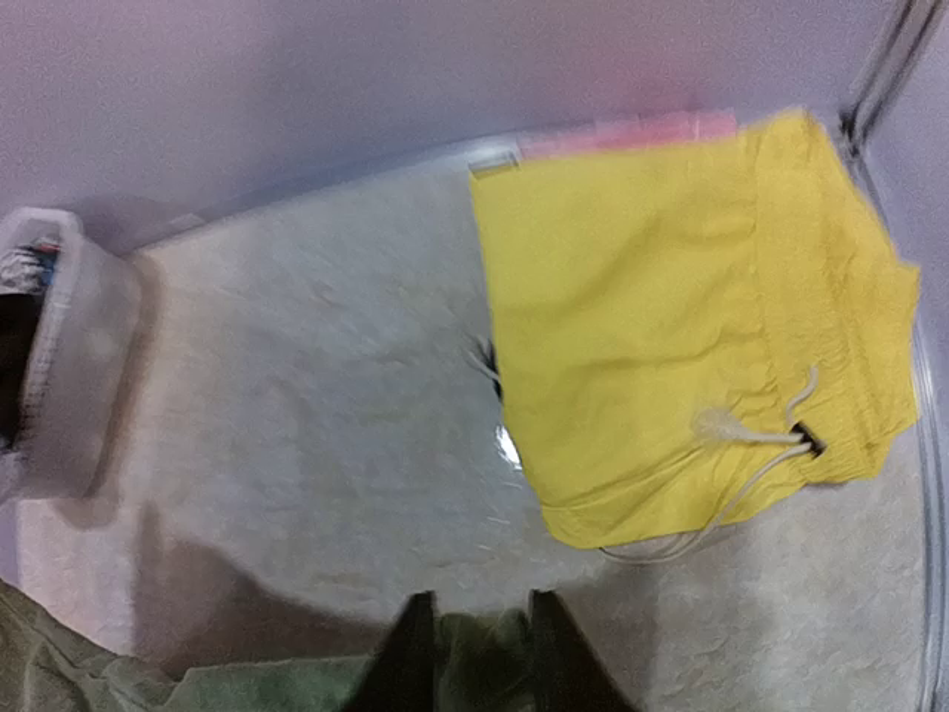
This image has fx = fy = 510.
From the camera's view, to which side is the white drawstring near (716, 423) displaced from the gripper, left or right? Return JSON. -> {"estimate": "right"}
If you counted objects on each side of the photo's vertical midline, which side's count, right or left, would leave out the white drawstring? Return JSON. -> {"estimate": "left"}
